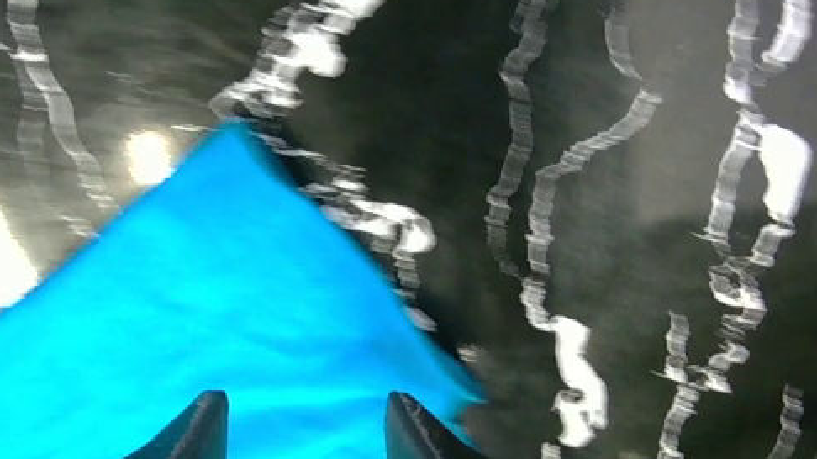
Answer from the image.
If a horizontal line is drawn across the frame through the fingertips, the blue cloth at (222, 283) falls above it.
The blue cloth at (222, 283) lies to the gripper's left.
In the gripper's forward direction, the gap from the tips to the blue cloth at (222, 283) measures 0.06 m.
